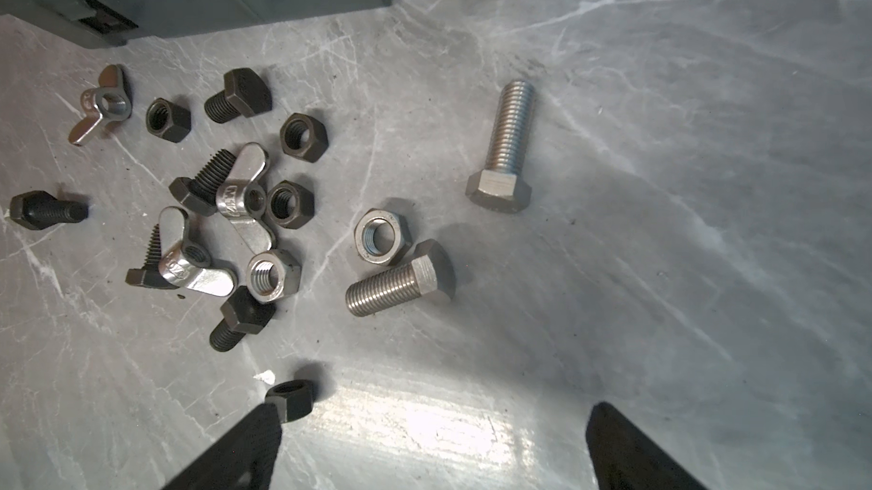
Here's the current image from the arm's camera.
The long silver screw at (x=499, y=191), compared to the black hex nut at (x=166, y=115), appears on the right side in the image.
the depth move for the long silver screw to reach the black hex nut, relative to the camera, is farther
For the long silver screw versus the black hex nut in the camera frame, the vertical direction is down.
